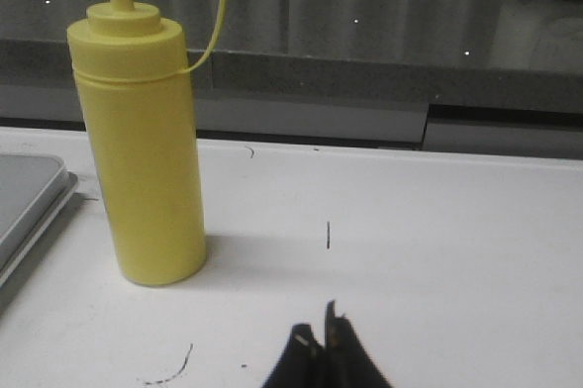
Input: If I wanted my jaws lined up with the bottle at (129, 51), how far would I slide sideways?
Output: 9.8 centimetres to the left
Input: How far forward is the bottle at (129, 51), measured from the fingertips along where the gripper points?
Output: about 16.6 centimetres
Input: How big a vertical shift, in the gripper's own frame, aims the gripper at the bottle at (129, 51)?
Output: 6.6 centimetres up
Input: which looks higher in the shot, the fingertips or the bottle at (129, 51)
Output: the bottle at (129, 51)
